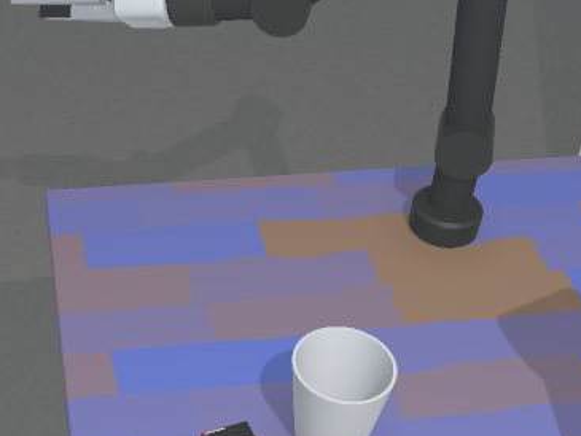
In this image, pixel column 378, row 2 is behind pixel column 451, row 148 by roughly 180 cm.
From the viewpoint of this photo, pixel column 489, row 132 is 112 cm away.
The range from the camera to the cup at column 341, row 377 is 97 cm.
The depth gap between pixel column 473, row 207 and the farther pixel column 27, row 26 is 146 cm.
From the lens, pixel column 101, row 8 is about 115 cm away.
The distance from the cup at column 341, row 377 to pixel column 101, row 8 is 49 cm.
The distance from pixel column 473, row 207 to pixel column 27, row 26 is 176 cm.
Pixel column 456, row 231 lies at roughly 117 cm from the camera.
